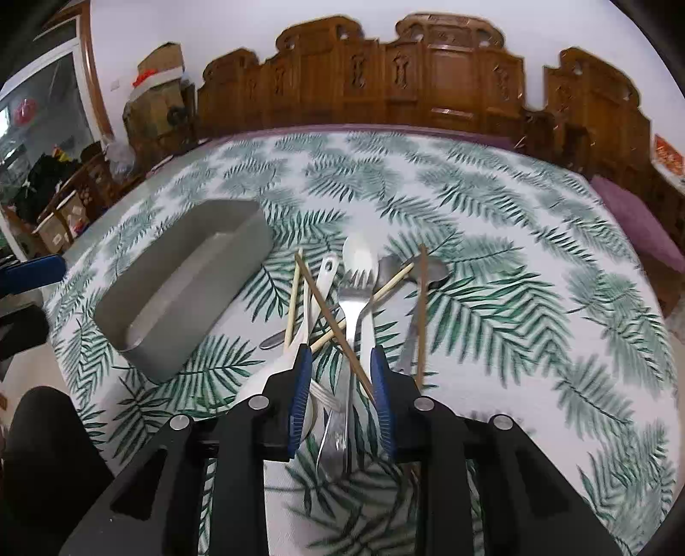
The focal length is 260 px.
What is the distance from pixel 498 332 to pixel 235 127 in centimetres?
188.5

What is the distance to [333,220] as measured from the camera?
0.321m

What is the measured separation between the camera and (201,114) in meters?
1.479

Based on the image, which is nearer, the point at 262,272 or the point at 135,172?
the point at 262,272

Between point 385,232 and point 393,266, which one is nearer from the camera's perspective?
point 393,266

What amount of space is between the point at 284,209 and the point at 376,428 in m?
0.305

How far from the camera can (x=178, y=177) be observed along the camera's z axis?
2.014 ft

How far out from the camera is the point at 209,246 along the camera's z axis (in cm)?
31.3

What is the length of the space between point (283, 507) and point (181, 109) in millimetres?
2215

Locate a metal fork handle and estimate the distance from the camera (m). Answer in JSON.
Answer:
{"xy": [353, 338], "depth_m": 0.194}

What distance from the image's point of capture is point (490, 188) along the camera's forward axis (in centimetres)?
35.4

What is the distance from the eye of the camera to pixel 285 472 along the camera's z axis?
0.136 metres

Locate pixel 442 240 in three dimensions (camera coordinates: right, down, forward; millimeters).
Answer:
(111, -53, 273)

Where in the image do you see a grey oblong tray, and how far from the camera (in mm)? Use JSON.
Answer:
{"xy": [180, 295], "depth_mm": 183}

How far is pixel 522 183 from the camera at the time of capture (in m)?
0.365

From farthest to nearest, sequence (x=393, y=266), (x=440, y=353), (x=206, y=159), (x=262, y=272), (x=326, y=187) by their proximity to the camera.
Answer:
(x=206, y=159)
(x=326, y=187)
(x=262, y=272)
(x=393, y=266)
(x=440, y=353)

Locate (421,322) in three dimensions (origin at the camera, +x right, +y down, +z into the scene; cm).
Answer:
(6.5, 2.7, 20.4)

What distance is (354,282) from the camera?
0.738 ft

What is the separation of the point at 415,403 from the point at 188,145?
2.140 m
